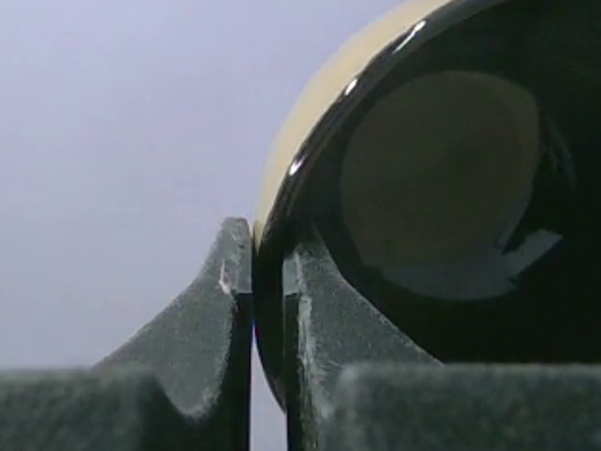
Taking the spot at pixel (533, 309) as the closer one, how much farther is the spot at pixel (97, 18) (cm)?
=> 42 centimetres
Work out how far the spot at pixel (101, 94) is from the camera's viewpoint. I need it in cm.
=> 63 centimetres
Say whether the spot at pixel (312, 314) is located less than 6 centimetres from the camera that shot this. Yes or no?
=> no
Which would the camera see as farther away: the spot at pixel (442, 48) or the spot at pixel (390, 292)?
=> the spot at pixel (390, 292)
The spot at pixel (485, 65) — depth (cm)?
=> 18 centimetres
